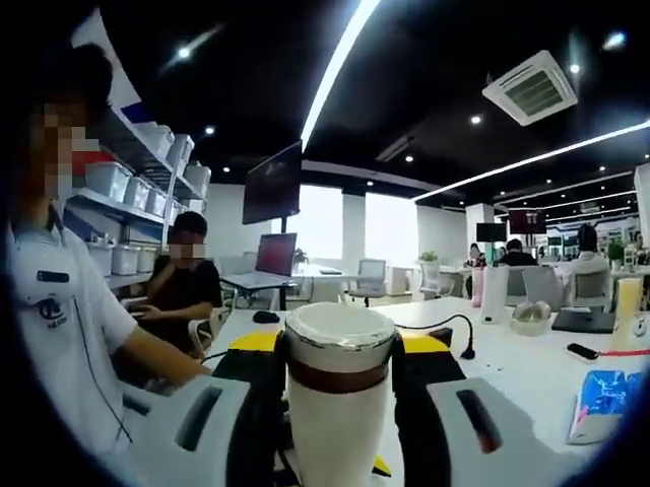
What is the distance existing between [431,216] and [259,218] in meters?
5.732

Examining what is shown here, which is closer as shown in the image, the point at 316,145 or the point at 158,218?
the point at 158,218

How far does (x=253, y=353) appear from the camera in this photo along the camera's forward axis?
0.254ft

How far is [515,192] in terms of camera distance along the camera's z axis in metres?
4.093

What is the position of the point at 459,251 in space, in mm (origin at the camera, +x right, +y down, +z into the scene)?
(3743, 451, 5761)

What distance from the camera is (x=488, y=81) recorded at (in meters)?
1.292

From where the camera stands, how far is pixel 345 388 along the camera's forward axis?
8.1cm

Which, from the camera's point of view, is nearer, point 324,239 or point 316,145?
point 316,145

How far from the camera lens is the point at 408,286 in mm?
4619

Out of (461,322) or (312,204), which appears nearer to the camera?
(461,322)

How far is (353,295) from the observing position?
3205mm

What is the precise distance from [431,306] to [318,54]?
2433 mm

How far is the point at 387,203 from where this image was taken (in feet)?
18.824

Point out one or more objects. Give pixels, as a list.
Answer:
- dark brown band (338, 379)
- white shirt (61, 345)

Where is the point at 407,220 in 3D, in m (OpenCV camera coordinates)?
(2.022, -0.444, 5.850)

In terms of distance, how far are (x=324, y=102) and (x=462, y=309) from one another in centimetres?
231.5

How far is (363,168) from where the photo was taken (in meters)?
4.335

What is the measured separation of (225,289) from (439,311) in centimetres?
213.5
